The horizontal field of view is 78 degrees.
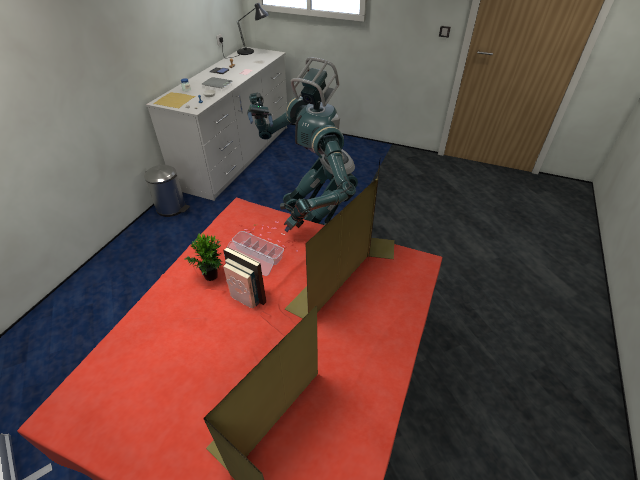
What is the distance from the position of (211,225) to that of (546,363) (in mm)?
2112

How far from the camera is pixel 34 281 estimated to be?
263.9cm

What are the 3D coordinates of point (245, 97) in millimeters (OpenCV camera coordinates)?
(-663, -1268, 3546)

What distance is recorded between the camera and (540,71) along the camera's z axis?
3302mm

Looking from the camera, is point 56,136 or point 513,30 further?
point 513,30

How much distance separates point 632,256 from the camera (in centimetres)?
257.0

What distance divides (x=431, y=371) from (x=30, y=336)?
8.198 feet

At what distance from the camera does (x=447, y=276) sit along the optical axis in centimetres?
288.4

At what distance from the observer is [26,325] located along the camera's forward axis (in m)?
2.584

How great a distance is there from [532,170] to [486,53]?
122.5 cm

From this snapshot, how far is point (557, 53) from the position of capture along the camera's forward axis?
10.428 feet

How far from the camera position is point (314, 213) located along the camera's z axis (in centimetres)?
258.4

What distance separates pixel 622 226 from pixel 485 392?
166.0 centimetres

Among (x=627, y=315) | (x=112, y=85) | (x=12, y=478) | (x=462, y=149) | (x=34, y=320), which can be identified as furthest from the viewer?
(x=462, y=149)

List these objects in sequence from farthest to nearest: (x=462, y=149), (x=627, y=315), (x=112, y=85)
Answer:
(x=462, y=149), (x=112, y=85), (x=627, y=315)

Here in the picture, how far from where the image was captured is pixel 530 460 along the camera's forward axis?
198.6 cm

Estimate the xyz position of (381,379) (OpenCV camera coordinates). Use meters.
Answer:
(0.232, 0.526, 1.504)

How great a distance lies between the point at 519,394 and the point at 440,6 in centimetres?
299.8

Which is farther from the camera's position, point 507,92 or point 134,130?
point 507,92

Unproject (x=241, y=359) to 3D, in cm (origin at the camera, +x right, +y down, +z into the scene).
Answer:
(-30.8, 46.9, 156.6)

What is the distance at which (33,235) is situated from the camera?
8.365 feet

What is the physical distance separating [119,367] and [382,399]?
3.318 feet
